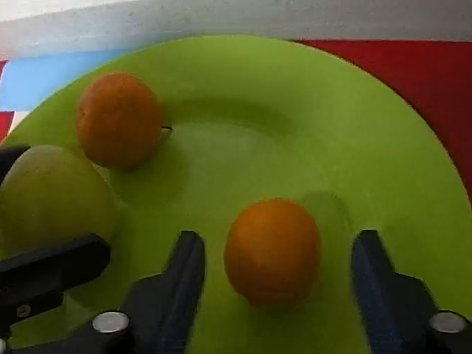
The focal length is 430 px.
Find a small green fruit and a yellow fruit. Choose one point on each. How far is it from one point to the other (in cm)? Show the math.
Small green fruit: pixel (54, 198), depth ~ 13.0 cm
Yellow fruit: pixel (273, 245), depth ~ 12.6 cm
Offset across the image ~ 7.6 cm
Depth offset = 13.0 - 12.6 = 0.4 cm
Distance = sqrt(offset across the image**2 + depth offset**2) = sqrt(7.6**2 + 0.4**2) = 7.6 cm
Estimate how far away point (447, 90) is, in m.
0.18
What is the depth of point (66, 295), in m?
0.15
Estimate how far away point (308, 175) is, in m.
0.17
